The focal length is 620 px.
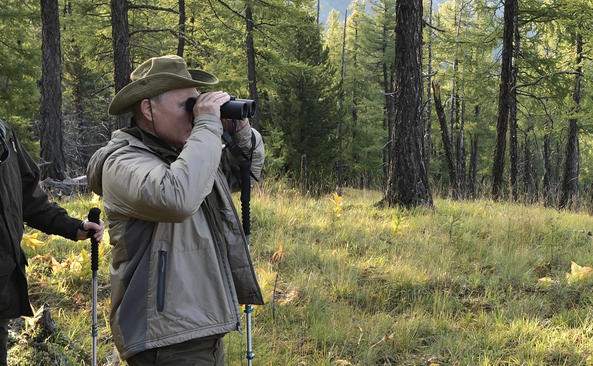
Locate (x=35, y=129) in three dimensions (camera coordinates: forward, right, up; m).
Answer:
(30.16, -11.68, 2.53)

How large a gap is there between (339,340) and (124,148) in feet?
10.2

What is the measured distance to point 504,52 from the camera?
1445 cm

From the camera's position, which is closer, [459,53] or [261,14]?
[261,14]

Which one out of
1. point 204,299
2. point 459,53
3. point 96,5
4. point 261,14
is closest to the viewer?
point 204,299

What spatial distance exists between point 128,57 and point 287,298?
746cm

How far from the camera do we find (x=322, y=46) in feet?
97.3

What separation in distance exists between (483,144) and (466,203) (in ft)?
107

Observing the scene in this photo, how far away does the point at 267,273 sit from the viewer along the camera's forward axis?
5.73 m

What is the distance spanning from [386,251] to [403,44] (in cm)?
387

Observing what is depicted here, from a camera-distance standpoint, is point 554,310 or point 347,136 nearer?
point 554,310

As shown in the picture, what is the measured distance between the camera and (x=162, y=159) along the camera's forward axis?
278cm

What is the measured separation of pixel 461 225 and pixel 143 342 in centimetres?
670

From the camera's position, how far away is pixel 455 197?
13966 millimetres

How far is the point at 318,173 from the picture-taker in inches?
1036

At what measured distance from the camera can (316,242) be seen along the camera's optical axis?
7.88 m

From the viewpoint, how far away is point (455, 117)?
40319 mm

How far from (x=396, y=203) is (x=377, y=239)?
2.16 metres

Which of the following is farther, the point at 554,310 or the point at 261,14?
the point at 261,14

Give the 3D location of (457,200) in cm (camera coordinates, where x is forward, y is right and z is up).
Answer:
(1241, 331, -37)

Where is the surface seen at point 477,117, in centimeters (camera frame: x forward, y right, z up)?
(3883, 1177, 425)

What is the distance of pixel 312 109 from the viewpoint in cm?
2682

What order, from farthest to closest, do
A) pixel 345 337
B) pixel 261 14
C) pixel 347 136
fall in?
1. pixel 347 136
2. pixel 261 14
3. pixel 345 337
